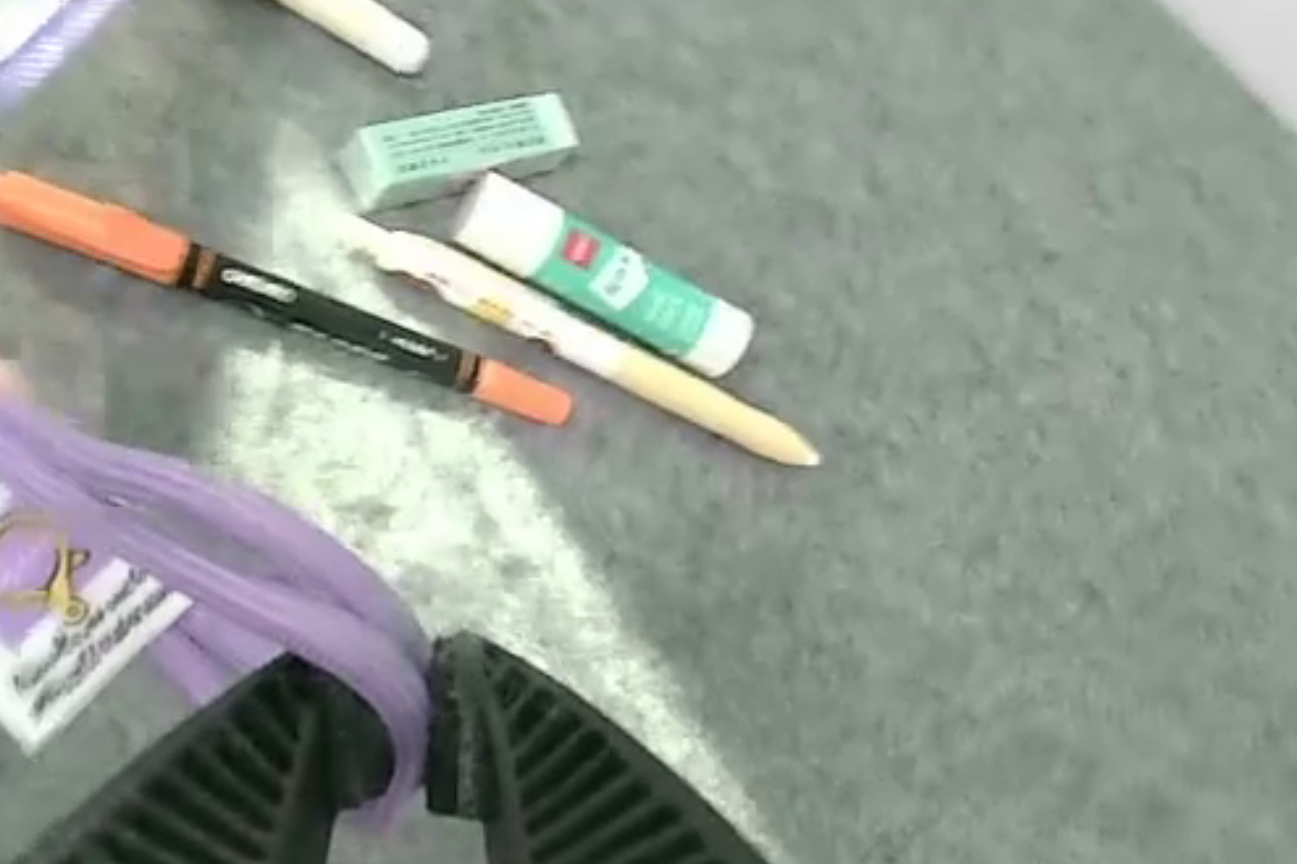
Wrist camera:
How far should the jaws open to grab the green-and-white glue stick? Spell it out. -> Nineteen millimetres
The green-and-white glue stick is how far from the camera? Spell it out. -> Two hundred ninety-three millimetres
What's your best estimate of how long the green-and-white glue stick is? Spell it out. -> Eighty-three millimetres
